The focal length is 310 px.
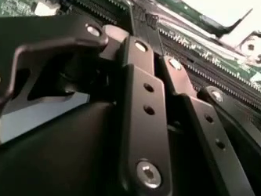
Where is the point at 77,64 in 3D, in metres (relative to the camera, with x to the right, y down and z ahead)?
(-0.019, -0.012, 0.112)

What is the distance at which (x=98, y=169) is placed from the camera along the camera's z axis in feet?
0.242

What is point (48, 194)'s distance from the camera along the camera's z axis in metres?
0.062

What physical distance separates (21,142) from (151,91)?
0.044 m

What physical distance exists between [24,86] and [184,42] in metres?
0.096

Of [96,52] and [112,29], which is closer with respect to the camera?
[96,52]

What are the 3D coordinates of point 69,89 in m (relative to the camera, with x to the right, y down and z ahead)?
(-0.023, -0.003, 0.115)

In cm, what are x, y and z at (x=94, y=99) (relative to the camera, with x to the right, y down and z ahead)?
(-1.4, 0.0, 11.7)

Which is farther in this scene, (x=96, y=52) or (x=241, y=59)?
(x=241, y=59)

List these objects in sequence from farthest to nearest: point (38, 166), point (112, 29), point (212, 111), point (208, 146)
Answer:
point (112, 29) > point (212, 111) > point (208, 146) > point (38, 166)

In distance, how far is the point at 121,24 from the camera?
157 mm

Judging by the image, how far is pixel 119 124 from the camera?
82mm

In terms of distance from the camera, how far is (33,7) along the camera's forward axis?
166 mm

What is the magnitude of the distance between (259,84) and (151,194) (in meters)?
0.135

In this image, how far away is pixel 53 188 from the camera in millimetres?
64

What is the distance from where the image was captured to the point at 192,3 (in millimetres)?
142

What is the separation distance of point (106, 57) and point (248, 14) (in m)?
0.072

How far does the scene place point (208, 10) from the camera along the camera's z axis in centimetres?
14.3

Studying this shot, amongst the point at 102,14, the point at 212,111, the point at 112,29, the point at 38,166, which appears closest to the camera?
the point at 38,166

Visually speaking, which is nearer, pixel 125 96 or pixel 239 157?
pixel 125 96

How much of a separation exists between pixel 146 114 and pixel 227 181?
27mm

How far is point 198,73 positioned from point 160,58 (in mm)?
50

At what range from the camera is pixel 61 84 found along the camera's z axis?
0.373ft
